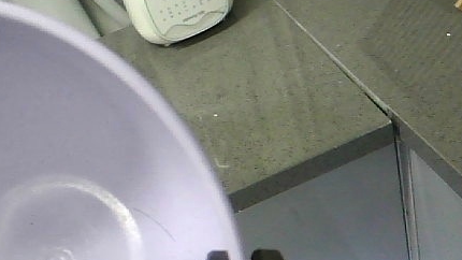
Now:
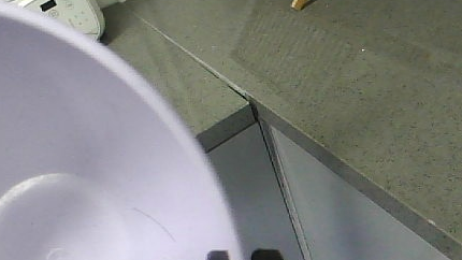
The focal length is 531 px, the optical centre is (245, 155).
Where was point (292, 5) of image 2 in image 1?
[456, 5]
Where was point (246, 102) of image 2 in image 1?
[388, 120]
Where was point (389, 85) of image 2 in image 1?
out of view
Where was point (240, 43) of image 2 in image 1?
[385, 44]
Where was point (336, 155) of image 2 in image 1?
out of view
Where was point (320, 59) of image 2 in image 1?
out of view
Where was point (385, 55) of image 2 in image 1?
out of view
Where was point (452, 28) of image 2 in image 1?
out of view
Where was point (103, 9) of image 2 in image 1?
out of view
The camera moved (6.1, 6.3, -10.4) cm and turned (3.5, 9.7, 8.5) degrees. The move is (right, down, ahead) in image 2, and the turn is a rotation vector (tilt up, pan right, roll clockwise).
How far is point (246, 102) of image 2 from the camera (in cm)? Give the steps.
Match in image 1: (388, 120)
Lens distortion: small
With the camera's turn undone = (388, 120) rotated by (-3.5, -9.7, -8.5) degrees = (291, 139)
Parallax in x = 291 - 246 = 45 px
Pixels from centre = 291 - 245 = 46 px
Depth = (focal length * move right - pixels from centre * move ahead) / parallax = (531 * 6.1 - 46 * (-10.4)) / 45 = (3239.1 - (-478.4)) / 45 = 3717.5 / 45 = 82.6 cm
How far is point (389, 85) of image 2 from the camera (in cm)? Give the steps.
Match in image 1: out of view, so can't triangulate
Depth ~ 76.3 cm
